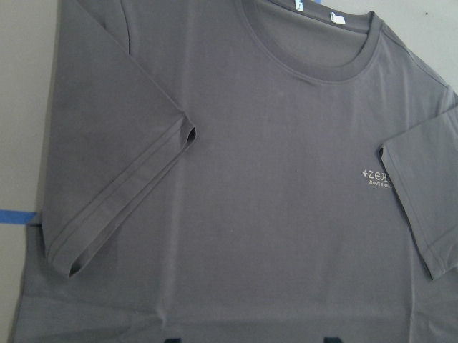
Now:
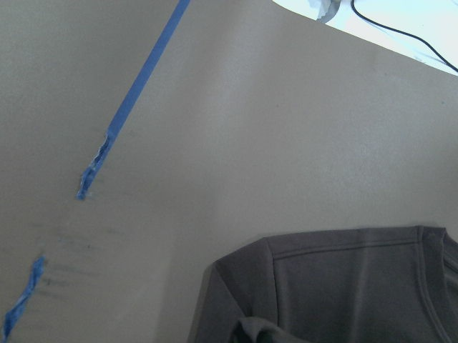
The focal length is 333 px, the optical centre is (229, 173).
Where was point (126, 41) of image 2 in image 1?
out of view
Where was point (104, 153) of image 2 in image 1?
out of view
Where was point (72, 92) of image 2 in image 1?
out of view
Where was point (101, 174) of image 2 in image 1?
out of view
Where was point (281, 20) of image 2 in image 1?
out of view
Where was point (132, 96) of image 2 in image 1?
out of view
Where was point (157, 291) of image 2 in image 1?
out of view
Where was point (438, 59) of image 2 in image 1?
out of view
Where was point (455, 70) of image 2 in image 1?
out of view
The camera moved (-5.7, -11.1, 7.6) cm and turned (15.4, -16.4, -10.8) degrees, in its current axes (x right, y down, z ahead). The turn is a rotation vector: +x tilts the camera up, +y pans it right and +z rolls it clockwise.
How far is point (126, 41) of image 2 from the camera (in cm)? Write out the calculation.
Match in image 1: out of view, so can't triangulate
Estimated depth ≈ 30.5 cm
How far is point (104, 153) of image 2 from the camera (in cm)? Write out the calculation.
Match in image 1: out of view, so can't triangulate
Estimated depth ≈ 26.5 cm
